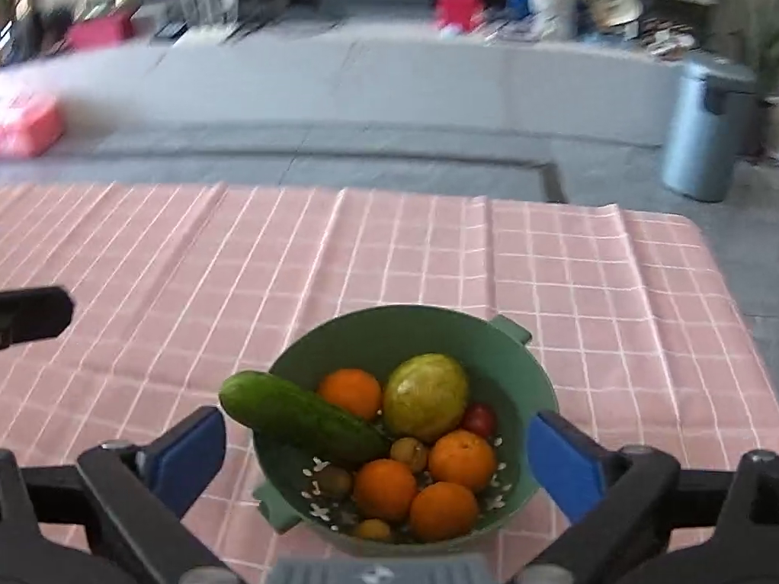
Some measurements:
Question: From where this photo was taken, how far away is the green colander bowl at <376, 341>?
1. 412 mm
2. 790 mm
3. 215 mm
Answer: 1

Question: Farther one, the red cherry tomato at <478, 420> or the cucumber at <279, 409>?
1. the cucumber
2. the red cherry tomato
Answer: 2

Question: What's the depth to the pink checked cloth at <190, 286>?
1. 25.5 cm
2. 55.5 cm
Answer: 2

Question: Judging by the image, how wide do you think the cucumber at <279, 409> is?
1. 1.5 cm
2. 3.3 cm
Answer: 2

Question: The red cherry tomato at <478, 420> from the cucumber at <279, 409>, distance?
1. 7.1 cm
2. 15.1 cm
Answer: 2

